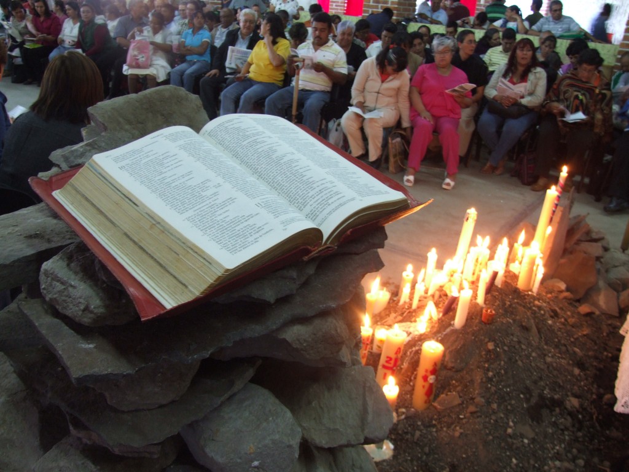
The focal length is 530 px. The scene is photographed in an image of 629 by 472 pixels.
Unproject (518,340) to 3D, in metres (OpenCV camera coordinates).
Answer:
(0.90, 0.46, 2.36)

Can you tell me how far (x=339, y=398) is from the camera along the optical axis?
1.41m

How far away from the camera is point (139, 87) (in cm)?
764

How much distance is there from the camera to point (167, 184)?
1.06 m

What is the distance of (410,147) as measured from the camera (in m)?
5.39

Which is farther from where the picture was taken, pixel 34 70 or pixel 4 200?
pixel 34 70

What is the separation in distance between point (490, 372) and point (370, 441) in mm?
997

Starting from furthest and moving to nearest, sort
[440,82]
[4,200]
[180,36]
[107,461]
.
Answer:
[180,36] → [440,82] → [4,200] → [107,461]

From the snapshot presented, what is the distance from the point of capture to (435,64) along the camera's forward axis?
18.0ft

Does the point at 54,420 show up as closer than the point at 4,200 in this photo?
Yes

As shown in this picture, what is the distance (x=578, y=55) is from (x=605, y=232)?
7.63 feet

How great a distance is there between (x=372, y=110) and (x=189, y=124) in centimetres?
430

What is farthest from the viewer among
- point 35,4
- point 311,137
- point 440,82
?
point 35,4

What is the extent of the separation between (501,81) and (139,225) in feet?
17.6

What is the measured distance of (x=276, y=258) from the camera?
0.99 metres

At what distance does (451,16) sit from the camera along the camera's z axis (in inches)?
344

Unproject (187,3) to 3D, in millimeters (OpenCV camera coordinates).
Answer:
(-1860, -3401, 7785)

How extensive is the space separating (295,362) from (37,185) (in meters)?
0.78

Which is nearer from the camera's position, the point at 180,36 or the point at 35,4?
the point at 180,36

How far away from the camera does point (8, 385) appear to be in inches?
50.1

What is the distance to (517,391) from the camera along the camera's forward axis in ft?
7.02

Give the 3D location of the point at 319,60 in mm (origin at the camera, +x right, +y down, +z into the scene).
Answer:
(56, -1897, 5742)

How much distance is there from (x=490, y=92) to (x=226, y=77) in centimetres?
321
